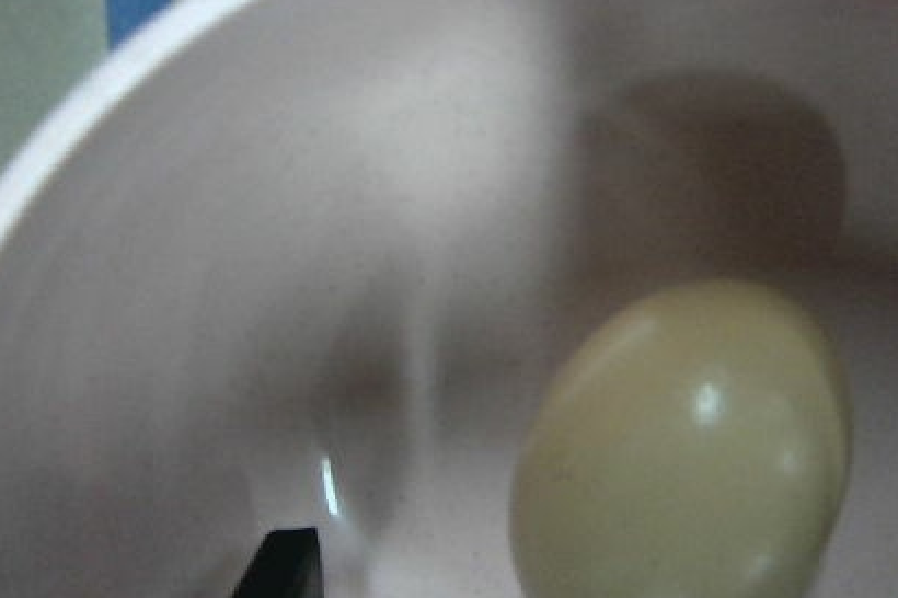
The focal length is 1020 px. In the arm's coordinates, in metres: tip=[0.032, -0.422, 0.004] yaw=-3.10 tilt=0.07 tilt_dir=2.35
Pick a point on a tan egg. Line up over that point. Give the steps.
Tan egg: pixel (682, 469)
Going straight down, the gripper lands at: (623, 552)
Gap right in the picture ≈ 0.006 m
Gap up in the picture ≈ 0.024 m
Picture right, in the arm's axes = (cos(yaw), sin(yaw)) = (cos(-3.10), sin(-3.10)) = (-0.999, -0.042)
Picture up, in the arm's axes = (-sin(yaw), cos(yaw)) = (0.042, -0.999)
Move = gap right · picture right + gap up · picture up = 0.006 · (-0.999, -0.042) + 0.024 · (0.042, -0.999) = (-0.005, -0.024) m
New position = tip + move = (0.032, -0.422) + (-0.005, -0.024) = (0.027, -0.446) m
Length of the move = √((-0.005)² + (-0.024)²) = 0.025 m
Lined up before the move (within 0.02 m)? 0.025 ≥ 0.02, so no
